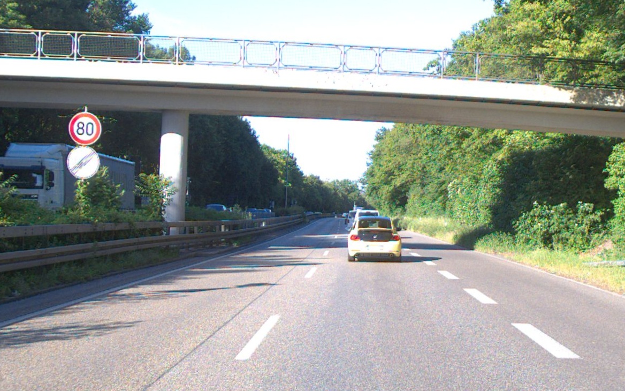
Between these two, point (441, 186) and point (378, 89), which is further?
point (441, 186)

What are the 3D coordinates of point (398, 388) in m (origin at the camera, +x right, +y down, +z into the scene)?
(0.79, 1.69, 7.91)

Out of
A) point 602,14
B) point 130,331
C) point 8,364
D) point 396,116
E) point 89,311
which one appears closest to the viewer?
point 8,364

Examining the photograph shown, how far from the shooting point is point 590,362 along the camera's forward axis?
9313 mm

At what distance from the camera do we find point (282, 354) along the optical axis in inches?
383

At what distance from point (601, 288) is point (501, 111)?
14541mm

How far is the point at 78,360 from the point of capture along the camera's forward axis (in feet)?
30.5

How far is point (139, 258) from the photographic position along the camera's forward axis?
78.2 feet

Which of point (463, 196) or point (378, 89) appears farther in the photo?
point (463, 196)

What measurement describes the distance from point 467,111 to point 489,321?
20.6m

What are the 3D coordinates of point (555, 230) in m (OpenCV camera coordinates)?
(10.56, 1.45, 36.85)

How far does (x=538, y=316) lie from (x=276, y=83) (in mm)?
18862

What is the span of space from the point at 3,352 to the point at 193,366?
234 cm

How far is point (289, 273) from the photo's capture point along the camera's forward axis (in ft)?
75.2

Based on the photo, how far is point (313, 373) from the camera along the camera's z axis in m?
8.57

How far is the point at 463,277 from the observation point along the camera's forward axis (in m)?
21.7

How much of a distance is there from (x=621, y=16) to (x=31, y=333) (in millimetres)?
18580

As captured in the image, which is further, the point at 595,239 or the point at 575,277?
the point at 595,239

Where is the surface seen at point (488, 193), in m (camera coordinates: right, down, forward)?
(9.45, -0.11, 45.74)

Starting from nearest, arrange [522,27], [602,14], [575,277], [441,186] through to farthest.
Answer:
[575,277], [602,14], [522,27], [441,186]

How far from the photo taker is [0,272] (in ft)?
49.5

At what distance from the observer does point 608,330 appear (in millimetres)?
11954

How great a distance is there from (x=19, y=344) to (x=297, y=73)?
21422 millimetres
